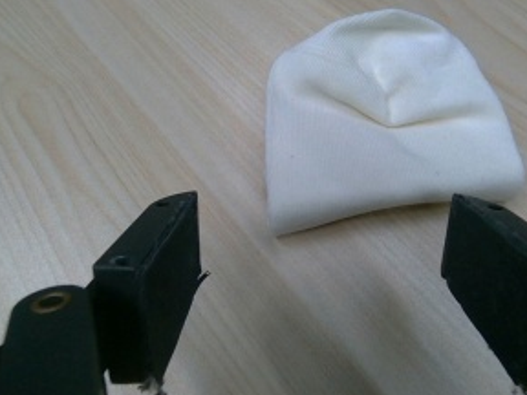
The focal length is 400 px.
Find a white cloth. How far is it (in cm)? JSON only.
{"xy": [390, 136], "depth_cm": 14.0}
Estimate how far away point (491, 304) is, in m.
0.077
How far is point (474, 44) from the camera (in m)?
0.176
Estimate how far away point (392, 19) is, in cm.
14.6
